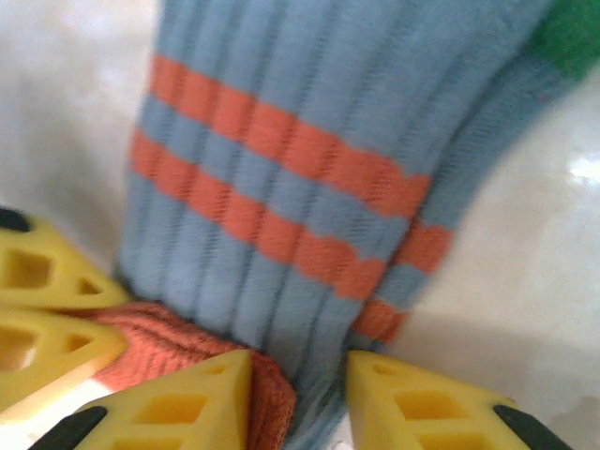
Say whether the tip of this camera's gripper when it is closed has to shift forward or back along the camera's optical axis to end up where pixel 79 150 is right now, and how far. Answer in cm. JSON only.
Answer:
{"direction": "forward", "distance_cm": 2.6}

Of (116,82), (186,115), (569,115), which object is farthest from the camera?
(116,82)

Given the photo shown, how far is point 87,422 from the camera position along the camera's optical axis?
0.059 m

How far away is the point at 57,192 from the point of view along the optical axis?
0.420 ft

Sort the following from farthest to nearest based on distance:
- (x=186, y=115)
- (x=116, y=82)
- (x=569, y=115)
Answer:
(x=116, y=82)
(x=186, y=115)
(x=569, y=115)

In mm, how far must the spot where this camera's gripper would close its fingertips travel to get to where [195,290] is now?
34

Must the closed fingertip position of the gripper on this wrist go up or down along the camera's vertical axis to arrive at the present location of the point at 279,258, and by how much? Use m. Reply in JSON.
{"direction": "up", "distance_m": 0.029}

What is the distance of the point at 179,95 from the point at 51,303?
0.063 m

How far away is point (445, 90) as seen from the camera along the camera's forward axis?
0.066 meters

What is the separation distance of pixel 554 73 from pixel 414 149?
0.026 metres

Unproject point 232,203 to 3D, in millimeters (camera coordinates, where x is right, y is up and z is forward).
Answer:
(-16, 6, 85)

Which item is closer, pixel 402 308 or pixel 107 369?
pixel 402 308

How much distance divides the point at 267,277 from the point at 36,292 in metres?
0.061

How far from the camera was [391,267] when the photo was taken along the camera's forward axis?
78 mm

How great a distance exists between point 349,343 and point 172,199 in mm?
56

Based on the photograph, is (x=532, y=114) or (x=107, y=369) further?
(x=107, y=369)

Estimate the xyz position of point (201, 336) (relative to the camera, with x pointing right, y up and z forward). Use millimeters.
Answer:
(-26, -28, 95)

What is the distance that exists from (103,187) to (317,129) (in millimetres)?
81

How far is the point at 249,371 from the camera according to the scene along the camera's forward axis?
87mm

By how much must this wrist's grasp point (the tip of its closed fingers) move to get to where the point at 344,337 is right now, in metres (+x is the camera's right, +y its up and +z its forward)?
(0.009, 0.011, -0.010)

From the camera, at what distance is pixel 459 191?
72mm

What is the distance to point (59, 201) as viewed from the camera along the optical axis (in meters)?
0.129

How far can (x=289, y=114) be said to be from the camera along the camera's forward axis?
0.075 m

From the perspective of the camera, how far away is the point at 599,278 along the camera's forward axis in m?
0.068

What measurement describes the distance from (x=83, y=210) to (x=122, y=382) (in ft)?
0.190

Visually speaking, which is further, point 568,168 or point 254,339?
point 254,339

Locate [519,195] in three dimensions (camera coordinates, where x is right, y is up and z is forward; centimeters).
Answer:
(4.3, 0.7, 7.1)
